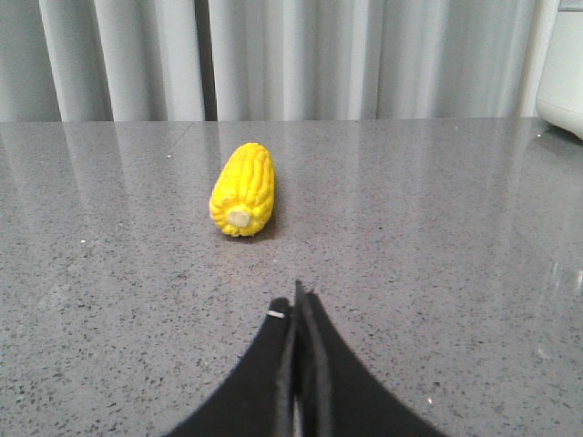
Compute the distance between the fingertips and the bright yellow corn cob. Report lengths in centimeters. No need to be exact.
Approximately 24cm
